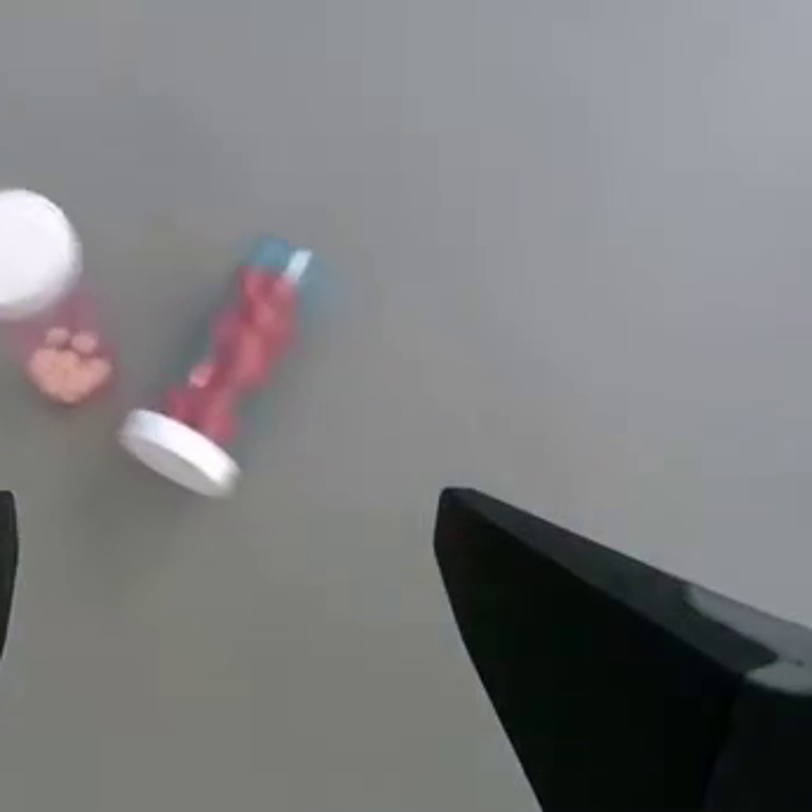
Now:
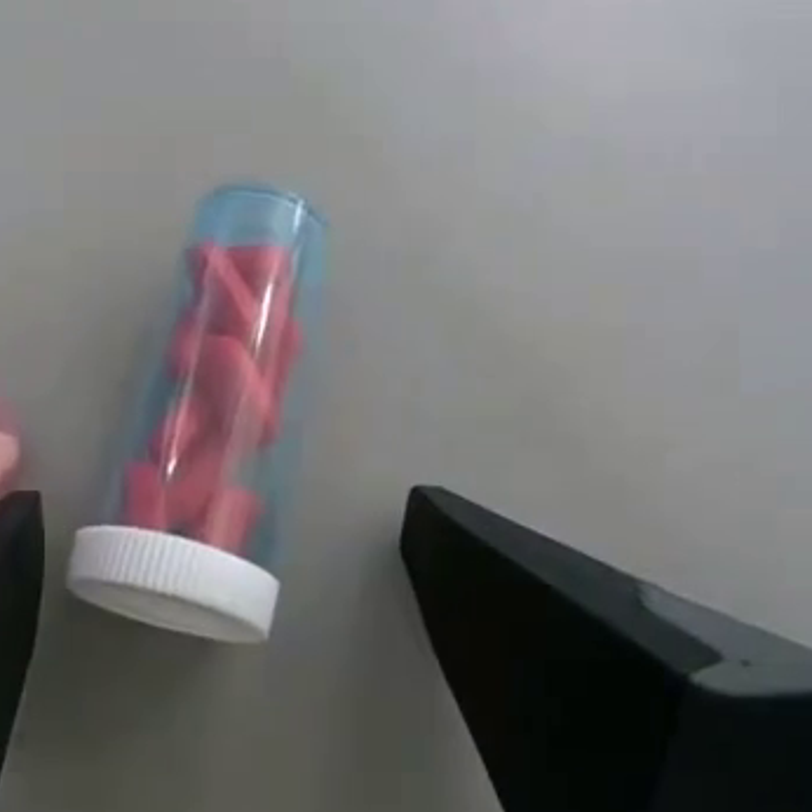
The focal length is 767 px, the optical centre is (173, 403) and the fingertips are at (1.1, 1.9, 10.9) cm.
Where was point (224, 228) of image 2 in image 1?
[261, 261]
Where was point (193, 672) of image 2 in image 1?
[182, 506]
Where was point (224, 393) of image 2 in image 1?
[234, 357]
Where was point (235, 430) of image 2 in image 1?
[234, 378]
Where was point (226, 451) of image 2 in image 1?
[225, 389]
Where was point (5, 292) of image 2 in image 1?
[126, 274]
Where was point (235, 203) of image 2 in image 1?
[271, 248]
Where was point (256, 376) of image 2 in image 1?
[257, 350]
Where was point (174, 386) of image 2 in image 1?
[207, 348]
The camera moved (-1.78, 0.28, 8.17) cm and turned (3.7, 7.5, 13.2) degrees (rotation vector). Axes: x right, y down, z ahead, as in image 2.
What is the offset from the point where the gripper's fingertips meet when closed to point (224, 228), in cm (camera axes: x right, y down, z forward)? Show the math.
Match in image 1: (261, 261)
Lens distortion: small
Corrected for the turn = (261, 261) rotated by (-3.7, -7.5, -13.2) degrees = (132, 307)
Shift in x = 132 - 224 = -92 px
Pixels from centre = 132 - 173 = -41 px
Depth = (focal length * move right - pixels from centre * move ahead) / shift = (767 * (-1.78) - (-41) * 8.17) / (-92) = (-1365.26 - (-334.97)) / (-92) = -1030.29 / (-92) = 11.2 cm
Right of the camera = (x - centre x) * depth / focal length = (224 - 173) * 11.2 / 767 = 0.7 cm
Down from the camera = (y - centre y) * depth / focal length = (228 - 403) * 11.2 / 767 = -2.6 cm
From the fingertips = (right, down, depth) - fingertips = (0.7, -2.6, 11.2) - (1.1, 1.9, 10.9) = (-0.4, -4.5, 0.3) cm
Between the fingers? no
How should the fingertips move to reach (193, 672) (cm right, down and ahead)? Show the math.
Match in image 1: (182, 506)
Lens distortion: small
Corrected for the turn = (182, 506) rotated by (-3.7, -7.5, -13.2) degrees = (111, 564)
Shift in y = 564 - 672 = -108 px
Pixels from centre = 564 - 403 = 161 px
Depth = (focal length * move down - pixels from centre * move ahead) / shift = (767 * 0.28 - 161 * 8.17) / (-108) = (214.76 - 1315.37) / (-108) = -1100.61 / (-108) = 10.2 cm
Right of the camera = (x - centre x) * depth / focal length = (193 - 173) * 10.2 / 767 = 0.3 cm
Down from the camera = (y - centre y) * depth / focal length = (672 - 403) * 10.2 / 767 = 3.6 cm
From the fingertips = (right, down, depth) - fingertips = (0.3, 3.6, 10.2) - (1.1, 1.9, 10.9) = (-0.8, 1.7, -0.7) cm
Between the fingers? maybe
